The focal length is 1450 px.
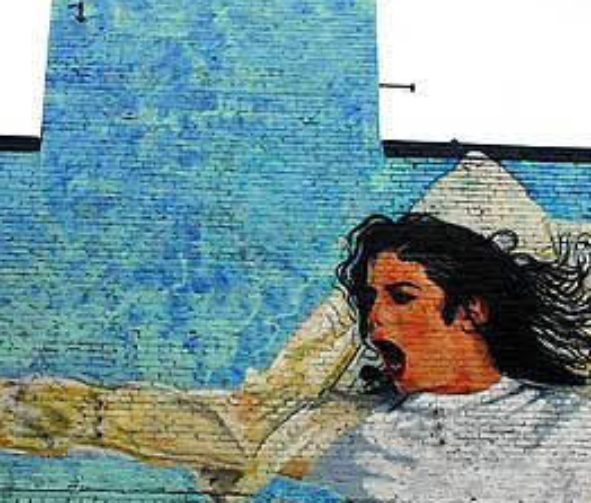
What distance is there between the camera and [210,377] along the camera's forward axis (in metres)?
12.3

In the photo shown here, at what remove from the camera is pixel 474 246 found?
12929 millimetres

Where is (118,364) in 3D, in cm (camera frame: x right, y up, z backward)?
(-149, -95, -1232)

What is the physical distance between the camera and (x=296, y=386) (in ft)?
40.4

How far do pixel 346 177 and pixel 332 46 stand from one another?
1.33 m

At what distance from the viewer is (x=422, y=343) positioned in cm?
1253

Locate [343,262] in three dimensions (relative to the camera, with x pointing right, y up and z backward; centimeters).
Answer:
(43, -10, -1274)

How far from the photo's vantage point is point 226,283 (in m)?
12.6

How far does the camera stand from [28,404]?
1217cm

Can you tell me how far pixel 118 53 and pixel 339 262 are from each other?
9.41ft

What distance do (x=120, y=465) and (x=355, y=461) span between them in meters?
1.93

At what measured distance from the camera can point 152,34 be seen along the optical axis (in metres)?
13.5

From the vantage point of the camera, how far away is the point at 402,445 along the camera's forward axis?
12.2m

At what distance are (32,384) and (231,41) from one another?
366cm

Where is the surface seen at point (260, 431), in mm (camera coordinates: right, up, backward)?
(-290, -1505, -12141)

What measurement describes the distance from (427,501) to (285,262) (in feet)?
7.91

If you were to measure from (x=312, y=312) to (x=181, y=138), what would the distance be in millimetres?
2013

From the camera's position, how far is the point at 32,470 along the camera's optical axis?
39.2 feet
